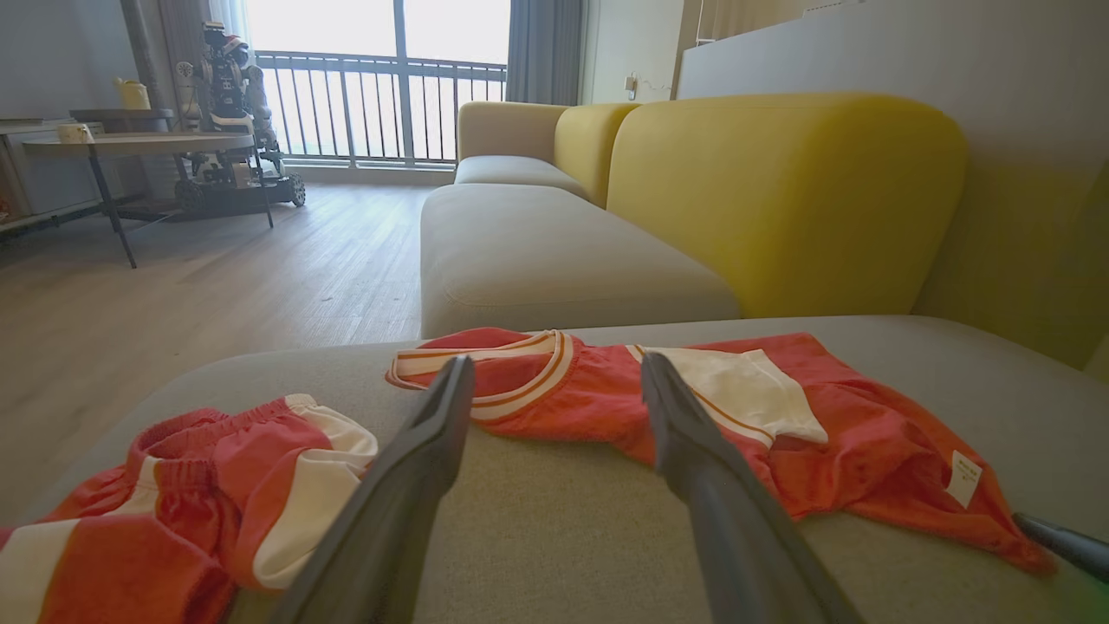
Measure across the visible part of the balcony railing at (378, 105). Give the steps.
True span ≈ 84.0 cm
Edges: (376, 162), (381, 56)
Span in pixels = sqrt((381 - 376)^2 + (162 - 56)^2) = 106 px
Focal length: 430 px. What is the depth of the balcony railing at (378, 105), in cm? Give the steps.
Distance from the camera = focal length * true span / span in pixels = 430 * 84.0 / 106 = 340.8 cm
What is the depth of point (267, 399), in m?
0.361
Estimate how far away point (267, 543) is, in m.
0.181
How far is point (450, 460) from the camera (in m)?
0.079
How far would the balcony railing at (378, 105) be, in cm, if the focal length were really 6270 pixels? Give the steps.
Distance from the camera = focal length * true span / span in pixels = 6270 * 84.0 / 106 = 4968.7 cm
